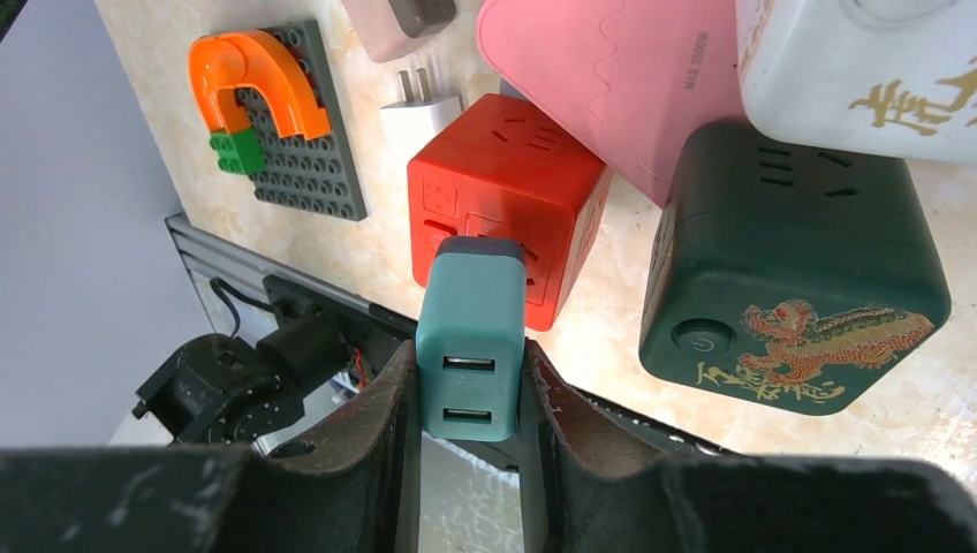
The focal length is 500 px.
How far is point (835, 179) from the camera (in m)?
0.121
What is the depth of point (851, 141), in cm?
8.0
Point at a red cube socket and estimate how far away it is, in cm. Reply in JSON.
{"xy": [507, 181], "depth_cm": 15.3}
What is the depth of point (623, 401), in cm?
29.3
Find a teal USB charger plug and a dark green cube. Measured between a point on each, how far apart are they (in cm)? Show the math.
Teal USB charger plug: pixel (472, 311), depth ≈ 11.9 cm
Dark green cube: pixel (798, 294), depth ≈ 10.8 cm
Offset in the image plane ≈ 7.2 cm
Depth offset = 11.9 − 10.8 = 1.1 cm
Distance = √(offset in the image plane² + depth offset²) = √(7.2² + 1.1²) = 7.3 cm
